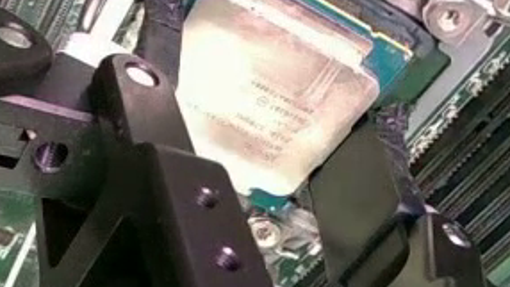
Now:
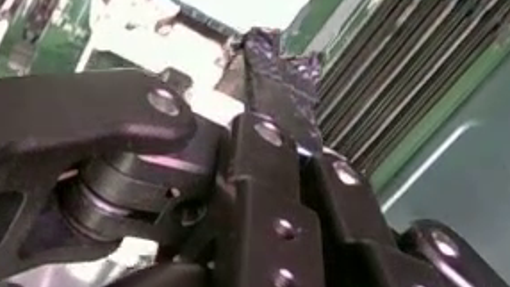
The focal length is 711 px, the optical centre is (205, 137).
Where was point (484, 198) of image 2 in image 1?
out of view
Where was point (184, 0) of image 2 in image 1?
hidden
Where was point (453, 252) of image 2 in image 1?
on the gripper
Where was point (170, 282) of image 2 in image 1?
on the gripper
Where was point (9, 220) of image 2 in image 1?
on the gripper
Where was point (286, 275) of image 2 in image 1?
on the gripper
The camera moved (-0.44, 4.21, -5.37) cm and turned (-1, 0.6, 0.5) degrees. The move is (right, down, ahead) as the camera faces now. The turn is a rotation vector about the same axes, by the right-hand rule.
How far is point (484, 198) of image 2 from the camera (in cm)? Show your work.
Same point in image 1: out of view, so can't triangulate
Estimated depth ≈ 21.4 cm
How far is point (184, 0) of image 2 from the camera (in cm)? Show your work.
Same point in image 1: hidden, so can't triangulate
Estimated depth ≈ 21.8 cm
